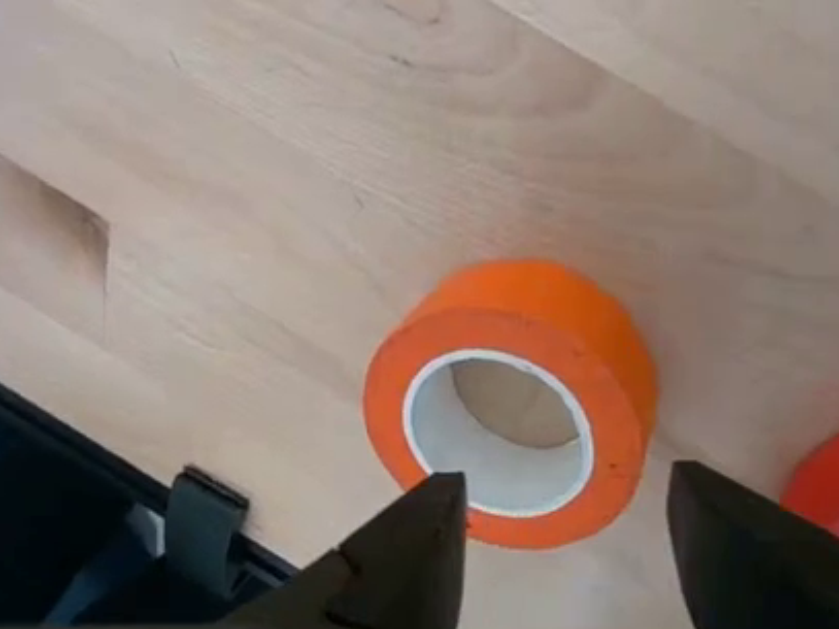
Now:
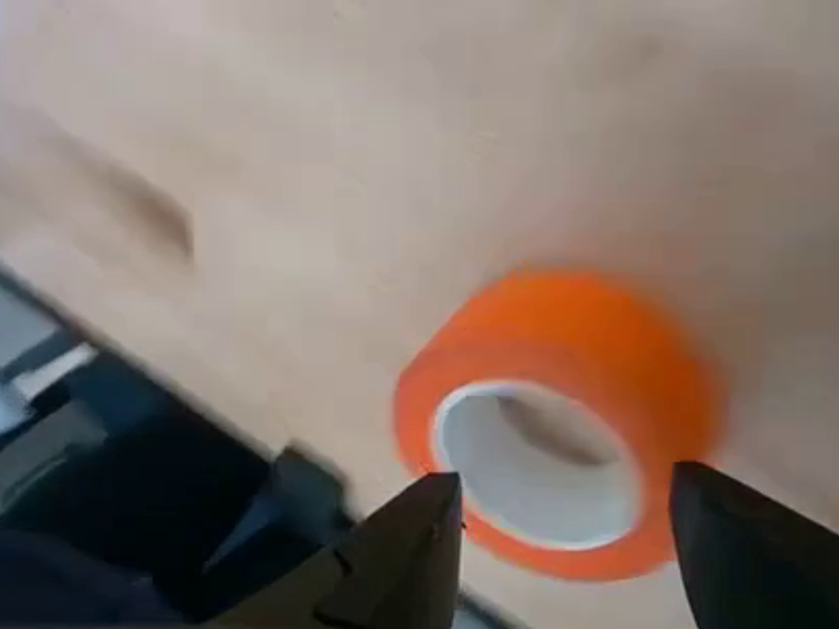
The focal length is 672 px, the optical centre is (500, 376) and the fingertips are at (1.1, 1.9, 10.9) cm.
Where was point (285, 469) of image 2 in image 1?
[176, 497]
